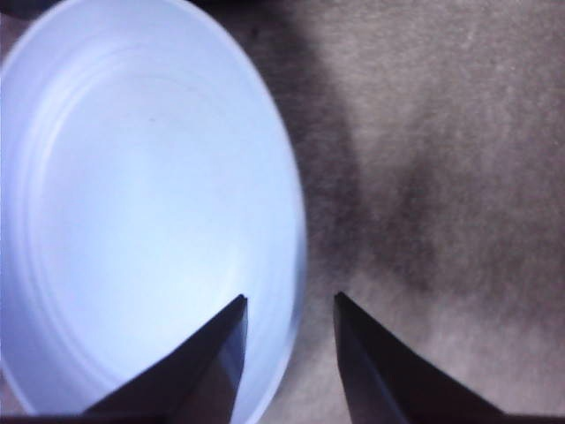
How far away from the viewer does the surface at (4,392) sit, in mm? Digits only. 244
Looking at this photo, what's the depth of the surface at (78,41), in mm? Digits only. 178
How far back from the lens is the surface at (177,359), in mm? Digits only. 83
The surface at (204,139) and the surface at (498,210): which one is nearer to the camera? surface at (498,210)
